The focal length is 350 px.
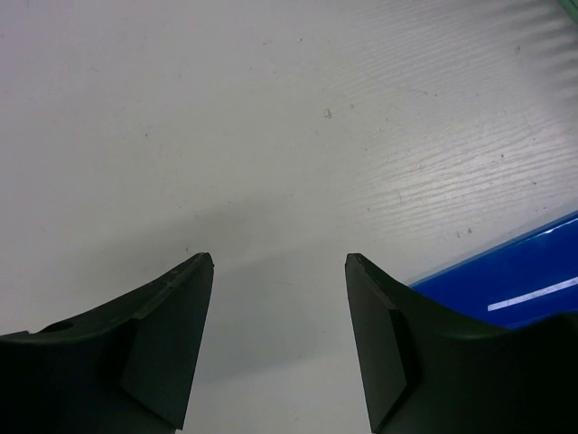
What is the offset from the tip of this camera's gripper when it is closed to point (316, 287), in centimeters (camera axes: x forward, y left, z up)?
(10.2, -2.4, -3.1)

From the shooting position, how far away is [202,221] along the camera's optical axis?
0.26m

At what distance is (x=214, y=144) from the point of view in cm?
25.9

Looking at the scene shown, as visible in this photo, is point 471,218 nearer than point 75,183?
Yes

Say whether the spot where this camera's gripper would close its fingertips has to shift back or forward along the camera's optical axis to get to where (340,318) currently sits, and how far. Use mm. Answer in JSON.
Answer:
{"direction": "forward", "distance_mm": 101}

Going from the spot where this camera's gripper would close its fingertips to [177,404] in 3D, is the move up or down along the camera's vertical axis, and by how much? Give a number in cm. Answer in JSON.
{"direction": "down", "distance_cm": 3.9}

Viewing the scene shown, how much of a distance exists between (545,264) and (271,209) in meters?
0.19

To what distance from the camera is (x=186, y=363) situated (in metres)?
0.12

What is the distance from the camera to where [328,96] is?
0.814 ft

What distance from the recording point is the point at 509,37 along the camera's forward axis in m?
0.23

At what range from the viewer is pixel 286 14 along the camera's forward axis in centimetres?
25.1

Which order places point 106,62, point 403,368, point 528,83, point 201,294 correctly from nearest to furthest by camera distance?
point 403,368, point 201,294, point 528,83, point 106,62

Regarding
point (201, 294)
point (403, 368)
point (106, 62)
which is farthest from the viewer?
point (106, 62)

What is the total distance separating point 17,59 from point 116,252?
0.17m

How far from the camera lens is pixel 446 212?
0.24 m

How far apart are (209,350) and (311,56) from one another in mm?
227

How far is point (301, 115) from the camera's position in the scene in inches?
9.87

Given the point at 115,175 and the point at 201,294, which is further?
the point at 115,175

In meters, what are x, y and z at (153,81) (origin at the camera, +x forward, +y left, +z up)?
(0.264, 0.104, 0.105)

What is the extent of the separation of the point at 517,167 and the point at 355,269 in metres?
0.17

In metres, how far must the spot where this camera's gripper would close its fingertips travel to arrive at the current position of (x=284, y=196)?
0.11

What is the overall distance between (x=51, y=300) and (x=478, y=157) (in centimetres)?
33.8

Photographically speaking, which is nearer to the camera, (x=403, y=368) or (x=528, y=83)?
(x=403, y=368)

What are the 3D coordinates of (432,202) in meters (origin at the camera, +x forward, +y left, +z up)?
(0.241, -0.096, 0.013)

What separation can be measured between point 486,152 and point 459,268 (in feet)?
0.26

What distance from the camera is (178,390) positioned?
0.352 ft

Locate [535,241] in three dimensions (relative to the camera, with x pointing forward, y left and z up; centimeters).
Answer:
(22.9, -16.0, -1.3)
